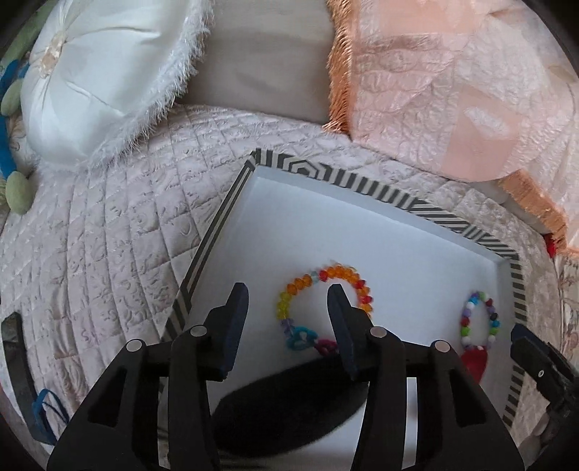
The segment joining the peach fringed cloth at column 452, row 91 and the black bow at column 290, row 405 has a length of 34 cm.
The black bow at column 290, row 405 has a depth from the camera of 9 cm.
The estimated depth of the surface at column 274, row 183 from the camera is 20 cm.
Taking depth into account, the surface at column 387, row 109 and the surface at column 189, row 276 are 27 cm apart.
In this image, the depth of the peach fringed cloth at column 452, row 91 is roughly 17 cm.
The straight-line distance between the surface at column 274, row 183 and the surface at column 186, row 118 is 19 cm.
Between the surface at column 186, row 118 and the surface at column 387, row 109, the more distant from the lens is the surface at column 186, row 118.
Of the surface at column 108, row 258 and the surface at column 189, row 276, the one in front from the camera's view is the surface at column 189, row 276.
